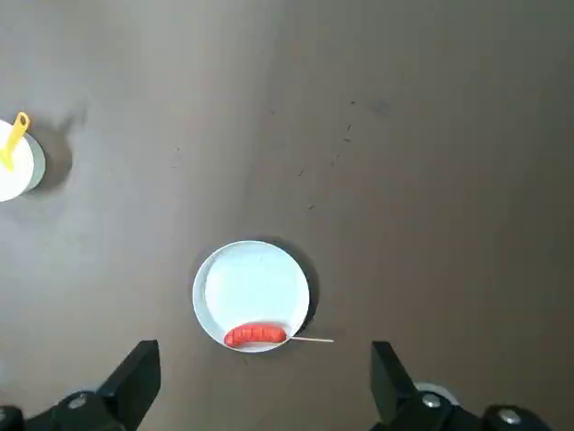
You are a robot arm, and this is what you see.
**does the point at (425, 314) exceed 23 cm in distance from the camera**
yes

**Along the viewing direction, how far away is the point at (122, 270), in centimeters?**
57.5 cm

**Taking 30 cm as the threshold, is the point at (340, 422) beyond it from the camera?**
yes

